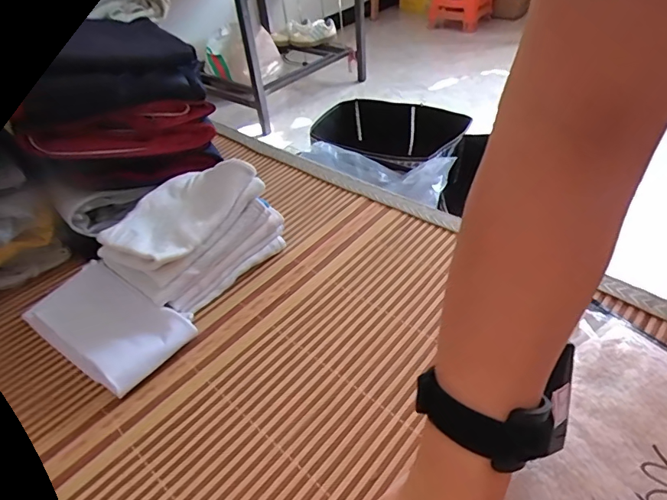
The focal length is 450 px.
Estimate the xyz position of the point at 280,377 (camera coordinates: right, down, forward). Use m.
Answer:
(-0.046, 0.111, 0.387)

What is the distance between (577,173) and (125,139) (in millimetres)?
479

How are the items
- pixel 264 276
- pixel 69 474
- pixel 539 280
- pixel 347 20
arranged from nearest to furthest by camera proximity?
pixel 539 280
pixel 69 474
pixel 264 276
pixel 347 20

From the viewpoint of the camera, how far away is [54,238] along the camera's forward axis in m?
0.521

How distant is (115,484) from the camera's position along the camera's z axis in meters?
0.331

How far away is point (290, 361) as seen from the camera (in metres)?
0.398

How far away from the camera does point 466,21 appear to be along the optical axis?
2471 mm

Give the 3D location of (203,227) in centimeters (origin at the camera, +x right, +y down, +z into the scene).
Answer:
(-12.6, -2.2, 43.2)

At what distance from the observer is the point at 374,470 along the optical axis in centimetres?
32.5

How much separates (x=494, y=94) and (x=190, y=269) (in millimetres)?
1861

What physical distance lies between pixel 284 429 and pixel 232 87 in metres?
2.166

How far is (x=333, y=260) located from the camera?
486mm

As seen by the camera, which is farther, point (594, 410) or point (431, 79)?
point (431, 79)

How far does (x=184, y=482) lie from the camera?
32.8cm

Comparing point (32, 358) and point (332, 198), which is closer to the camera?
point (32, 358)

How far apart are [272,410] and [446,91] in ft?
6.228

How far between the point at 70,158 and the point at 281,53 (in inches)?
81.65

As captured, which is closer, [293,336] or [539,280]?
[539,280]

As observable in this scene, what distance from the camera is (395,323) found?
0.415 m

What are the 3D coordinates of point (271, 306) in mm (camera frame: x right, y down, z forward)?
(-62, 57, 446)

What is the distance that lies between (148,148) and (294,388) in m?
0.332

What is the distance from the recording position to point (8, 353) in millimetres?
448

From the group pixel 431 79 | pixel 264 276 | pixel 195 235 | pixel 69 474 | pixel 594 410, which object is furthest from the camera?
pixel 431 79
